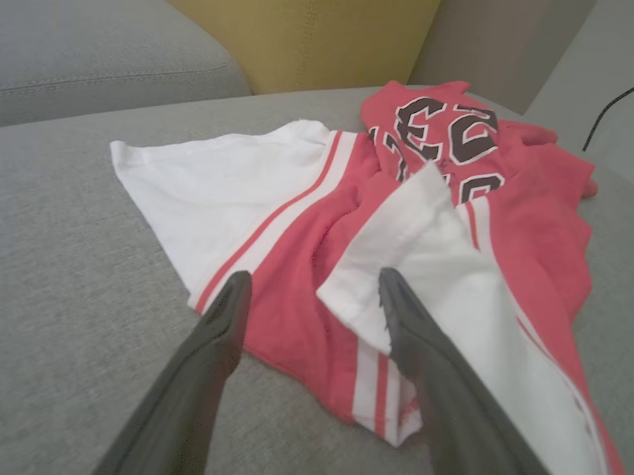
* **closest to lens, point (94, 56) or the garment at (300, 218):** garment at (300, 218)
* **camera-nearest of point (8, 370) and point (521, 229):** point (8, 370)
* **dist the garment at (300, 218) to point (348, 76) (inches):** 18.5
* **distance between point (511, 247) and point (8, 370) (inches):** 8.7
